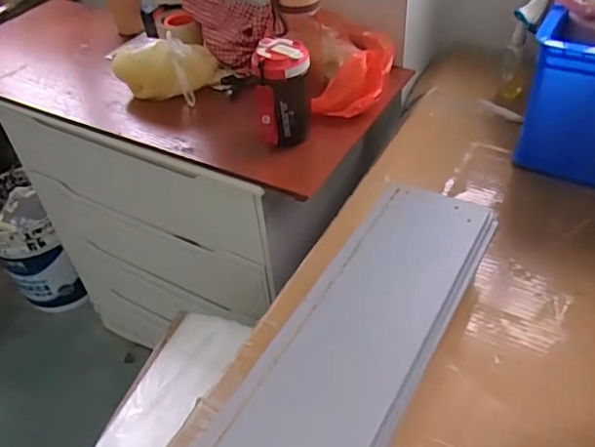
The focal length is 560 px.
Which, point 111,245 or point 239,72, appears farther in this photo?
point 111,245

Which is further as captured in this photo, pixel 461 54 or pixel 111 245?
pixel 111 245

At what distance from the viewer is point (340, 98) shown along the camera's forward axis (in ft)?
3.11

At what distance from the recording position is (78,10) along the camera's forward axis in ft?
4.72

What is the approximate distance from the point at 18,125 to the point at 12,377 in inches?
31.19

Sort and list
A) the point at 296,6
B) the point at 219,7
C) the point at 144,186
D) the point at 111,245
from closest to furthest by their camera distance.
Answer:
the point at 296,6
the point at 219,7
the point at 144,186
the point at 111,245

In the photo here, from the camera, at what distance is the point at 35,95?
3.717 ft

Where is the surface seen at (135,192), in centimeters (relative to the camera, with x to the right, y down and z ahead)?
(-37.9, -7.2, 130.7)

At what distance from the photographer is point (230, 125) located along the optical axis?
105.5cm

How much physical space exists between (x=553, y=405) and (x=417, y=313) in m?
0.18

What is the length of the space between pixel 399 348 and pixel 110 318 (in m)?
1.28

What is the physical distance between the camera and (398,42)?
103.2 cm

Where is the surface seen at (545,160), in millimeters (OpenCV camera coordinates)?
(386, -98, 871)

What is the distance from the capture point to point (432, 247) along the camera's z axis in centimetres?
64.6

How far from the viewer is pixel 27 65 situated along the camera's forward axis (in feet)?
4.01

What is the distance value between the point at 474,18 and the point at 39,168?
102.9cm

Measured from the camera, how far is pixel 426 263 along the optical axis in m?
0.64

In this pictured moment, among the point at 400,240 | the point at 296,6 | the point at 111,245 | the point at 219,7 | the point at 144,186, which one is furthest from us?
the point at 111,245

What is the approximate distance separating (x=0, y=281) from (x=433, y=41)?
164.8 cm

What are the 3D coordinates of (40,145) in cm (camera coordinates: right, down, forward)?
(-58.9, -17.8, 128.2)

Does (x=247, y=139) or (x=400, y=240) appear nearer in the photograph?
(x=400, y=240)

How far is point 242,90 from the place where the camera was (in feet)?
3.44

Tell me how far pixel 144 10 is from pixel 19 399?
43.73 inches
